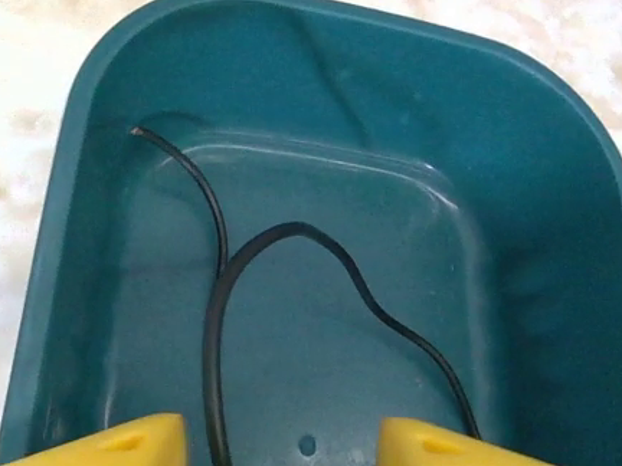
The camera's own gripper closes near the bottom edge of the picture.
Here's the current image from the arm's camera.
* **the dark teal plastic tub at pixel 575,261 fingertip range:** 13.3 centimeters.
